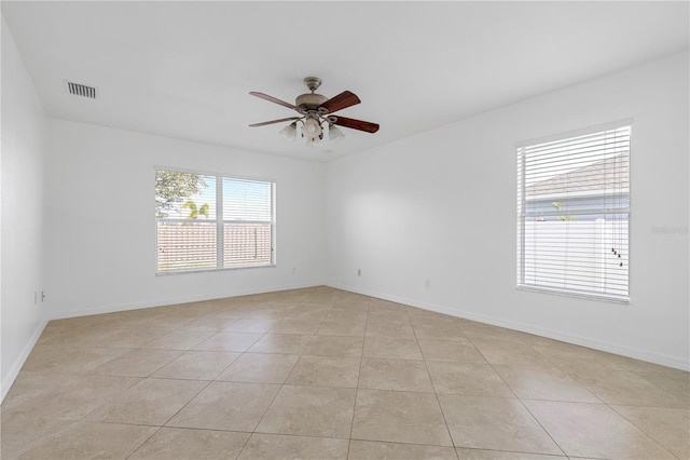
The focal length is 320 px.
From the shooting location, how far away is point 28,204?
10.4ft

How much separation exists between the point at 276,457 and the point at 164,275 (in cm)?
415

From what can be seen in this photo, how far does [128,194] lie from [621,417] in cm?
581

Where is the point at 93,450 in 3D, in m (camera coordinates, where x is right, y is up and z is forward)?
(-1.31, -1.15, 1.67)

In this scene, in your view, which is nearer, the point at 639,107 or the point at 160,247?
the point at 639,107

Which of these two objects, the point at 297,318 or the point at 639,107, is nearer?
the point at 639,107

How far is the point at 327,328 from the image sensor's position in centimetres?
377

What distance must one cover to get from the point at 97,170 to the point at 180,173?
1.06 metres

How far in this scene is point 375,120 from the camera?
4195mm

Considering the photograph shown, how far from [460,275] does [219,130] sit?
3943mm

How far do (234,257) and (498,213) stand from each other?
4.31 meters

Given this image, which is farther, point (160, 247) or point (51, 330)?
point (160, 247)

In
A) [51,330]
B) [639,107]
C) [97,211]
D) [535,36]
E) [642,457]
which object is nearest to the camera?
[642,457]

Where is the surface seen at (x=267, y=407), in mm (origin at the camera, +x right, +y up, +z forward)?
(-501, -1152, 2078)

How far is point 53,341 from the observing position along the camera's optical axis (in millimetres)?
3311

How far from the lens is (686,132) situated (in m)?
2.62

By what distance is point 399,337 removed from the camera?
347cm

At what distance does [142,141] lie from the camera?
4.77 m

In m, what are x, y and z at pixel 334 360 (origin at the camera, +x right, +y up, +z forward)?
(-0.09, -1.16, 2.85)

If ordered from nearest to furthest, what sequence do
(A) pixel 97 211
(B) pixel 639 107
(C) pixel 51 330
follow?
(B) pixel 639 107 < (C) pixel 51 330 < (A) pixel 97 211

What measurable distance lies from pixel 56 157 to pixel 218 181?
208 cm

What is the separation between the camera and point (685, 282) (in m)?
2.64

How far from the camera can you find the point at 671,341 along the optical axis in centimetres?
269
